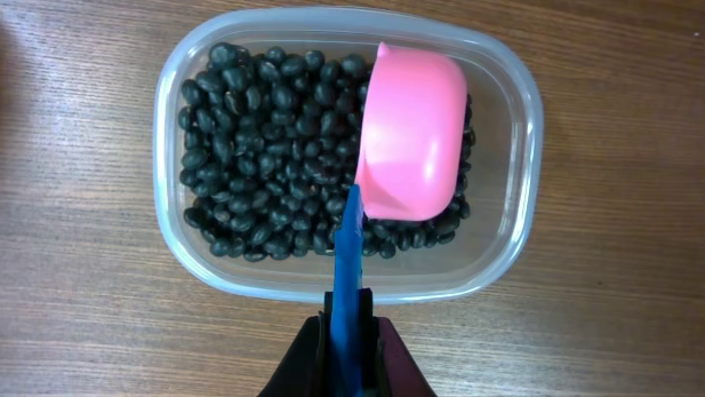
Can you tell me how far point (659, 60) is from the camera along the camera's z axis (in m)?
0.238

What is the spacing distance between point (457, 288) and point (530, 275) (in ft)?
0.361

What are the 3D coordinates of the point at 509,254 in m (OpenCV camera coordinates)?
(0.070, 0.025, 0.166)

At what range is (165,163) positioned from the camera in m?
0.143

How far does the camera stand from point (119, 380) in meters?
0.229

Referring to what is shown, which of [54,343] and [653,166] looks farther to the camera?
[653,166]

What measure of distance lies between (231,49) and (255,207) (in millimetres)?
64

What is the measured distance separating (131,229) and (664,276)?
356 mm

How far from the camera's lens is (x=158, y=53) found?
0.674ft

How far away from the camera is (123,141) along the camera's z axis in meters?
0.210

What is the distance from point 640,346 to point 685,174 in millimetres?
126

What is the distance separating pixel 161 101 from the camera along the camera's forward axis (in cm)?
14.0

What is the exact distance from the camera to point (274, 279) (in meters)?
0.162

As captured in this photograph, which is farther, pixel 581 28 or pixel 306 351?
pixel 581 28

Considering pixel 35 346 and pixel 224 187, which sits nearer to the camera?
pixel 224 187

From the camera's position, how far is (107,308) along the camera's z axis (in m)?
0.222

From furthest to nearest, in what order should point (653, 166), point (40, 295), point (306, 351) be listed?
1. point (653, 166)
2. point (40, 295)
3. point (306, 351)

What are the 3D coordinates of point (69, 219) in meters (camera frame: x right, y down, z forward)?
(-0.165, 0.012, 0.213)

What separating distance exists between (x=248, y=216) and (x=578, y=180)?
0.698 feet

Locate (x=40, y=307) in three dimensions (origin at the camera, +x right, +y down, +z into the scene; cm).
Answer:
(-18.6, 6.5, 21.8)

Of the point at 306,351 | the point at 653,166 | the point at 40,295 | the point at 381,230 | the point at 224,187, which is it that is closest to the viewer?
the point at 306,351

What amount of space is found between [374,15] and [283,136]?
60 millimetres

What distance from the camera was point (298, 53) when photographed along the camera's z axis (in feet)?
0.507
